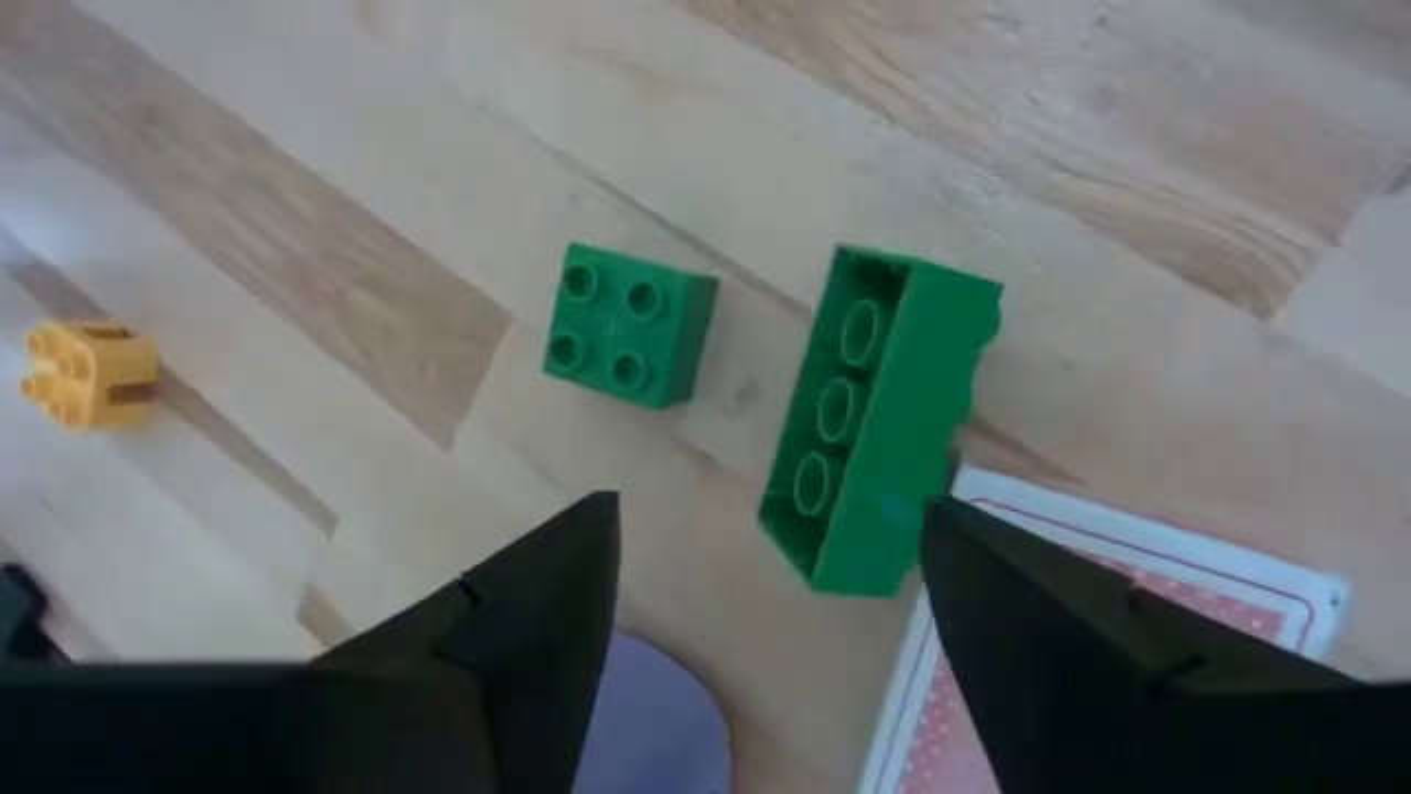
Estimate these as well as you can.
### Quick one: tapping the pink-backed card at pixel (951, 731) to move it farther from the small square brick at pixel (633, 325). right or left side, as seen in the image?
Left

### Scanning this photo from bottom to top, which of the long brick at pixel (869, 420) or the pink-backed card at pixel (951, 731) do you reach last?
The long brick

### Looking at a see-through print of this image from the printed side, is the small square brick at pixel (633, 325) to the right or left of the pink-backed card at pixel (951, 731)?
Left

